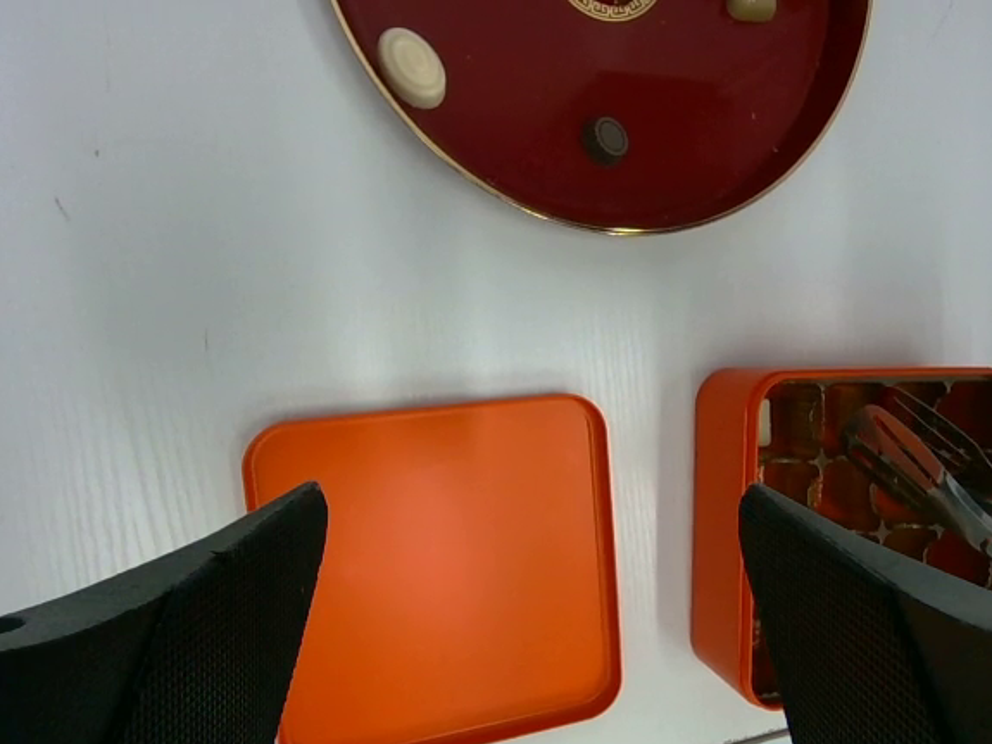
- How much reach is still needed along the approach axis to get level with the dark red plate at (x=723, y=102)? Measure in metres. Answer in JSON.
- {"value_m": 0.296}
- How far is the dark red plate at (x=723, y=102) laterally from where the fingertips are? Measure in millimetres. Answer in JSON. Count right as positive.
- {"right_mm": 105}
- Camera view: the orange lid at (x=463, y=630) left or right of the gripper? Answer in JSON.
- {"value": "left"}
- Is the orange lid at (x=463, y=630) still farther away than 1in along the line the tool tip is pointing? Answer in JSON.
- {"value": true}
